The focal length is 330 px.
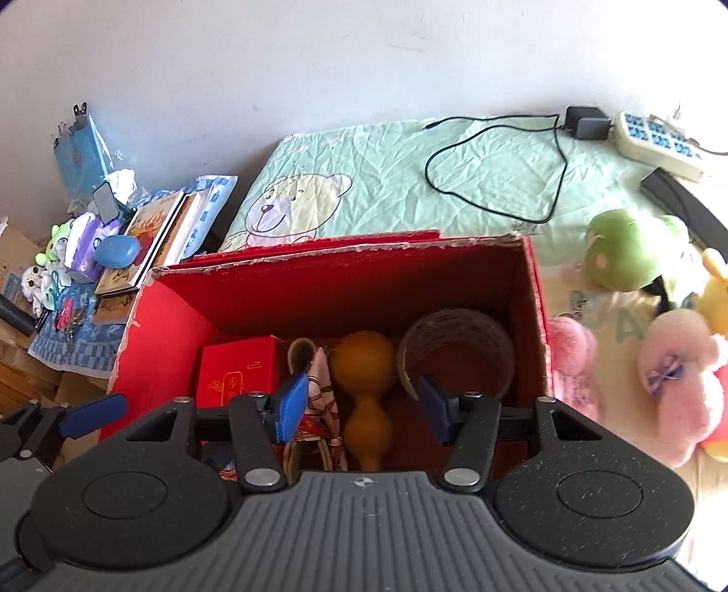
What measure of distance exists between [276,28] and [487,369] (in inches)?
20.18

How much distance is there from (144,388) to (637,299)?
456 millimetres

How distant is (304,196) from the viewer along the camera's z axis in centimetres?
44.0

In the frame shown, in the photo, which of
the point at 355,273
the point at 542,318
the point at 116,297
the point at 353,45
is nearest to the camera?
the point at 542,318

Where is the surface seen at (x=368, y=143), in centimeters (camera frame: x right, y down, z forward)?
(0.6, -22.3, 46.9)

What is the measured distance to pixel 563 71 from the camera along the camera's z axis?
13.67 inches

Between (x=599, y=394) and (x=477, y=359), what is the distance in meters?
0.107

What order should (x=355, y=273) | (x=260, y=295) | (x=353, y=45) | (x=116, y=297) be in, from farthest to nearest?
(x=116, y=297)
(x=353, y=45)
(x=260, y=295)
(x=355, y=273)

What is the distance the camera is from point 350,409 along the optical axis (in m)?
0.260

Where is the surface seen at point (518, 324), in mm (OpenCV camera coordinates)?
(95, 19, 195)

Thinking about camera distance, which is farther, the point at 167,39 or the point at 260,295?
the point at 167,39

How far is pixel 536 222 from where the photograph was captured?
0.322m

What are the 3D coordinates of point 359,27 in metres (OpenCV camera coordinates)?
(-0.007, -0.369, 0.363)

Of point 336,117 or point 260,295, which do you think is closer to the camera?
point 260,295

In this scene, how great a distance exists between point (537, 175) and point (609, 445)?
1.268 feet

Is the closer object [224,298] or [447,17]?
[224,298]

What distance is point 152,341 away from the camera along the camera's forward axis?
9.84 inches

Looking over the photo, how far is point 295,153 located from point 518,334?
0.447 m

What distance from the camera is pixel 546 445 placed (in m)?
0.062

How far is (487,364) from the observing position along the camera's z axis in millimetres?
260

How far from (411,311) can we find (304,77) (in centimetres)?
41.3

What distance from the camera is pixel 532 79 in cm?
37.5

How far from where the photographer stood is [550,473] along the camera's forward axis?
5.2 cm
